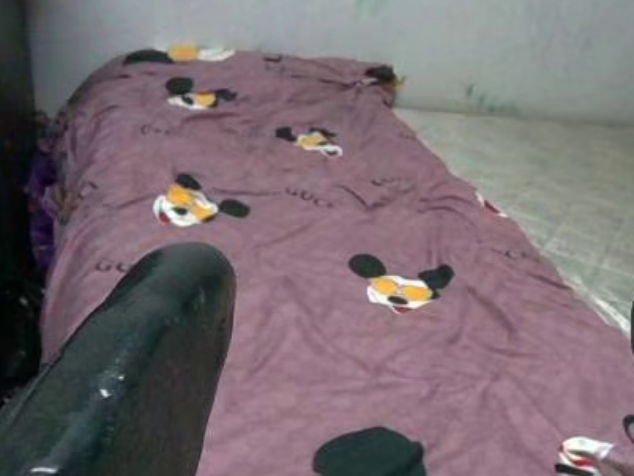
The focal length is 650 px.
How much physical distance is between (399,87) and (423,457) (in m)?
1.154

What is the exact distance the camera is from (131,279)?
89mm

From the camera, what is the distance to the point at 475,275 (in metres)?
0.870

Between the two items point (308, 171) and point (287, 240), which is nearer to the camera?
point (287, 240)

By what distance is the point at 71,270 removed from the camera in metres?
0.827

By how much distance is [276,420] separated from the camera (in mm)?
607

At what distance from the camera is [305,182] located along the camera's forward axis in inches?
41.36

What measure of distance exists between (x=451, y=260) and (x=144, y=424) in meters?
0.854

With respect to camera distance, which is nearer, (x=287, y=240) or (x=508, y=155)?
(x=287, y=240)

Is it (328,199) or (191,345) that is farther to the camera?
(328,199)

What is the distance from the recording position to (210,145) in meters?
1.120

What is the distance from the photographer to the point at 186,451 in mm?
86

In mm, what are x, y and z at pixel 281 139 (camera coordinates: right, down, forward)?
(-62, -180, 1186)

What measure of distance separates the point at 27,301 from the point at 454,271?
29.33 inches

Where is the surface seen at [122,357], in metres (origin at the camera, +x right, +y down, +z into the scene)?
(-0.020, 0.012, 0.069)

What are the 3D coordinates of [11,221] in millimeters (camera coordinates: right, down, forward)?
(-513, -28, 1160)

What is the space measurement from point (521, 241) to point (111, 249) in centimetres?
59.9

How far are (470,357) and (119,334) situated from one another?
67.8cm

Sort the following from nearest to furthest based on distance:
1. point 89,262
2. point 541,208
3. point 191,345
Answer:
point 191,345 → point 89,262 → point 541,208

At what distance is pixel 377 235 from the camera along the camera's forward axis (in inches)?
36.92

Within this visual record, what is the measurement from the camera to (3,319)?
3.575ft

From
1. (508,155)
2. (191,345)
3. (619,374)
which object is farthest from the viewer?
(508,155)

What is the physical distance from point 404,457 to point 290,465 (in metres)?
0.102
